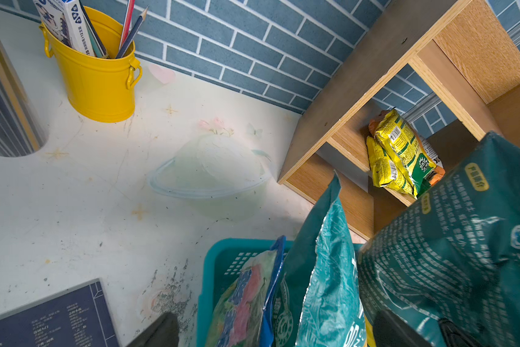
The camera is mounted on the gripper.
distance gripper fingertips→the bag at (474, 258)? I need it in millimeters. 177 mm in a straight line.
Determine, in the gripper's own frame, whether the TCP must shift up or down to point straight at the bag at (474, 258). In the end effector's frame, the vertical direction toward the bag at (474, 258) is down.
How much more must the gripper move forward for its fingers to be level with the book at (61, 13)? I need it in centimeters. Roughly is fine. 22 cm.
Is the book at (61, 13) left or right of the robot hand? The answer is left.
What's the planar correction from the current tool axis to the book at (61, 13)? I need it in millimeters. It's 233 mm left and 153 mm up in the gripper's frame.
